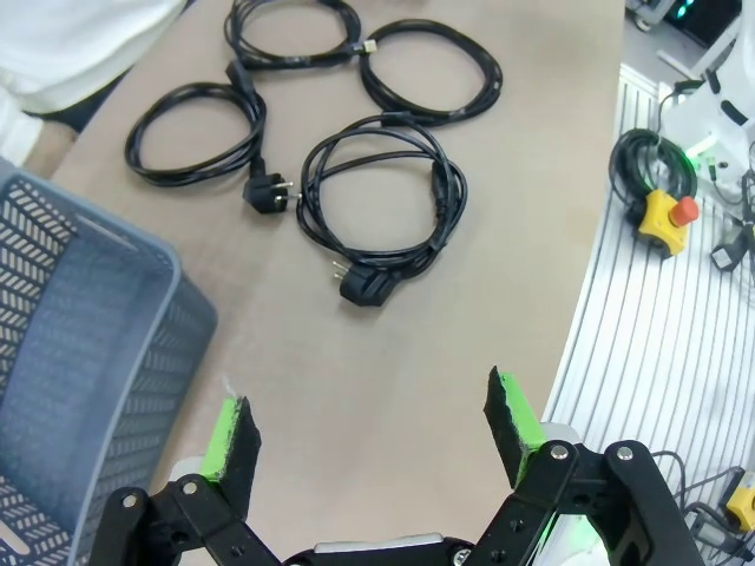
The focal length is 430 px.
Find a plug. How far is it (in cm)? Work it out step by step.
Pixel: (366, 285)
Edges: (359, 306), (367, 266)
Apparent size = sqrt((367 - 359)^2 + (306 - 266)^2) = 41 px
True size ≈ 3.4 cm
Distance = focal length * true size / apparent size = 430 * 3.4 / 41 = 35.7 cm
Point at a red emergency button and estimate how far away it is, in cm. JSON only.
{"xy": [685, 212], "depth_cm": 49.9}
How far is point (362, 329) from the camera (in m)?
0.38
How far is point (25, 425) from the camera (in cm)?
32.1
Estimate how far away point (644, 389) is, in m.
0.53
